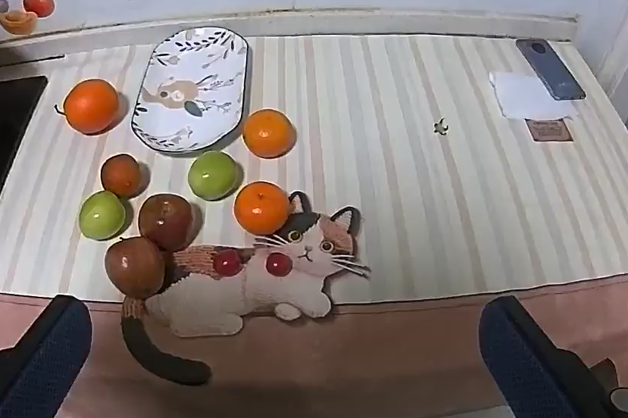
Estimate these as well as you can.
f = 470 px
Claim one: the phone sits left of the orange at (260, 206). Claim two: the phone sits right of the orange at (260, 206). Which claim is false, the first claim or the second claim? The first claim.
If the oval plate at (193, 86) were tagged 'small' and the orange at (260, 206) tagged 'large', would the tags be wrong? Yes.
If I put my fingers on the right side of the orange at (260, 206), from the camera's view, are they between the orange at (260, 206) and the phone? Yes.
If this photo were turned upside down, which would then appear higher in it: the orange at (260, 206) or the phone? The orange.
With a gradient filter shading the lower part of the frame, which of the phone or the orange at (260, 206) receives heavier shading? The orange.
